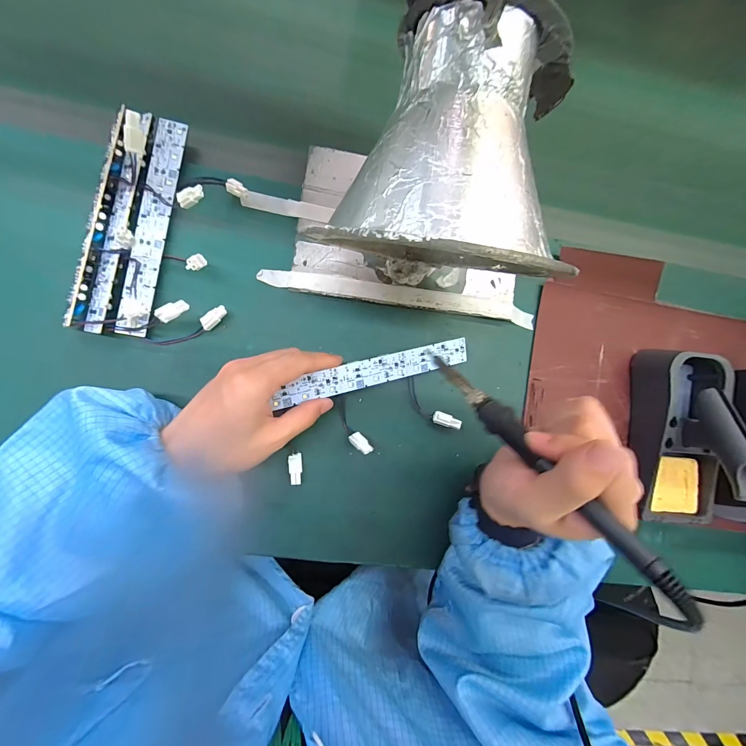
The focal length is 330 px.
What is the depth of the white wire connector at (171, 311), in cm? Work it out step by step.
Edges: (156, 318), (187, 303)
Actual span ≈ 2.7 cm
Span in the image = √((187 − 156)² + (318 − 303)²) = 34 px
Distance = focal length × actual span / span in the image = 330 × 2.7 / 34 = 26.2 cm
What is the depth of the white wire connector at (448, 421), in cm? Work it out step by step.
Edges: (432, 416), (461, 426)
Actual span ≈ 3.0 cm
Span in the image = √((461 − 432)² + (426 − 416)²) = 31 px
Distance = focal length × actual span / span in the image = 330 × 3.0 / 31 = 31.9 cm
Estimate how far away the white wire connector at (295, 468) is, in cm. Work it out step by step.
Edges: (294, 452), (296, 485)
Actual span ≈ 3.0 cm
Span in the image = √((296 − 294)² + (485 − 452)²) = 33 px
Distance = focal length × actual span / span in the image = 330 × 3.0 / 33 = 30.0 cm
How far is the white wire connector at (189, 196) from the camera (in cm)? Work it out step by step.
Edges: (177, 204), (202, 188)
Actual span ≈ 2.3 cm
Span in the image = √((202 − 177)² + (204 − 188)²) = 30 px
Distance = focal length × actual span / span in the image = 330 × 2.3 / 30 = 25.3 cm
